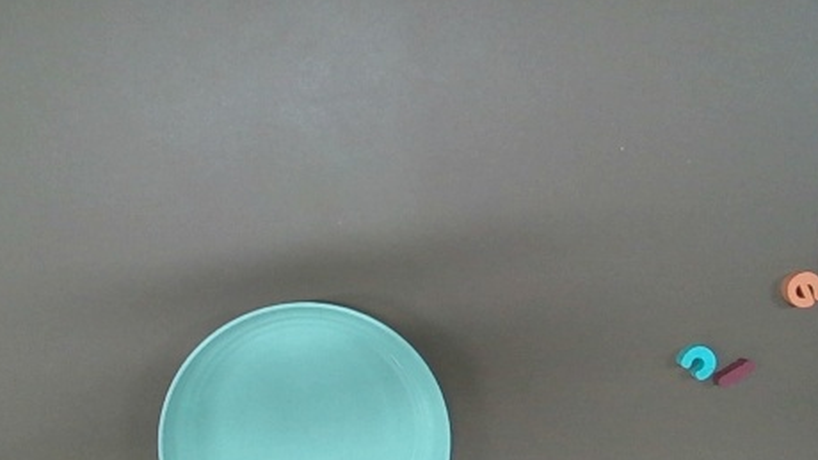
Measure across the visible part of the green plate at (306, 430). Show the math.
Physical size ≈ 19.6 cm
Edges: (159, 442), (449, 442)
Size in pixels = 449 − 159 = 290 px
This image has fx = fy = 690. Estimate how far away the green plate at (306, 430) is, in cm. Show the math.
Distance from the camera = focal length × physical size / size in pixels = 690 × 19.6 / 290 = 46.6 cm
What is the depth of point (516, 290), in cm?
48.2
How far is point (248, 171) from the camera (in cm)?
47.1
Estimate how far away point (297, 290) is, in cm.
48.0
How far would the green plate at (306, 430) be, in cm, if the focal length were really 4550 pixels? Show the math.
Distance from the camera = focal length × physical size / size in pixels = 4550 × 19.6 / 290 = 307.5 cm
